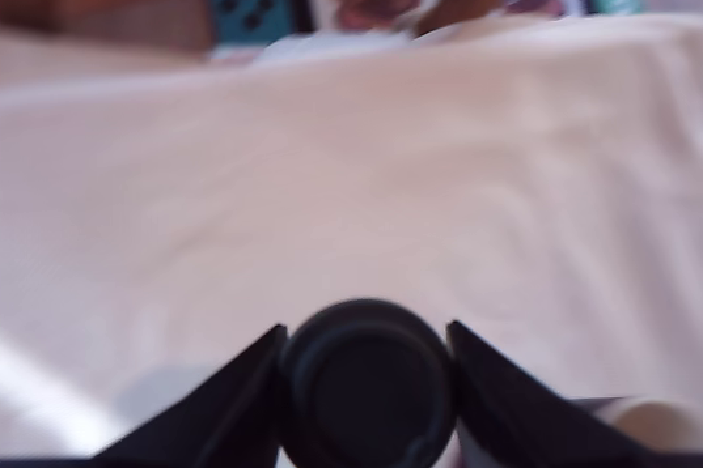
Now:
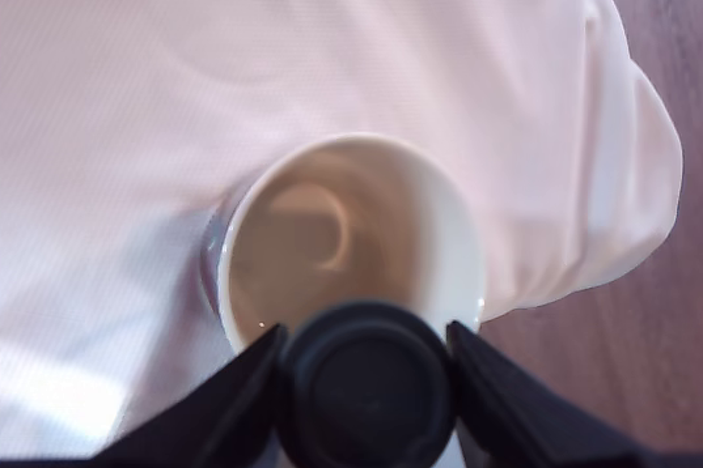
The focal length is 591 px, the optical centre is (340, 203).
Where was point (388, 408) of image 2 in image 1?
moved
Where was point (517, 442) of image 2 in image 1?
on the gripper
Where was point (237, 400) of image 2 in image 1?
on the gripper
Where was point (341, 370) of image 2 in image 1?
moved
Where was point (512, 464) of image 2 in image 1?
on the gripper
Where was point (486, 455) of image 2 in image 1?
on the gripper
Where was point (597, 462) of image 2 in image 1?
on the gripper
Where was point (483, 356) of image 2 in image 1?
on the gripper
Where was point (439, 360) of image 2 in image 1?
on the gripper
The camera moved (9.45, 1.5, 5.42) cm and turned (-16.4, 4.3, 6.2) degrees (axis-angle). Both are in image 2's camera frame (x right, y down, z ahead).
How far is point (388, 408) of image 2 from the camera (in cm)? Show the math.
Same point in image 1: it moved, so can't triangulate
Estimated depth ≈ 10.3 cm
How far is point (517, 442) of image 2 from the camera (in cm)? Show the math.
Same point in image 1: it moves with the camera, so can't triangulate
Estimated depth ≈ 8.7 cm
